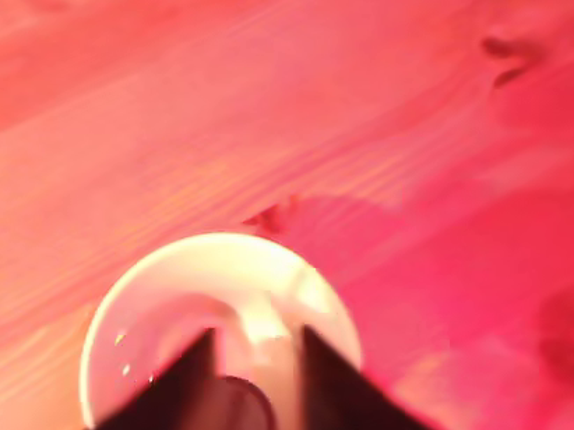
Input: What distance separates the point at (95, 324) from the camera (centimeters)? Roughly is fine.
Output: 18 cm
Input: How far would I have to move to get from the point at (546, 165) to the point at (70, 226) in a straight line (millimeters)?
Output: 218 mm
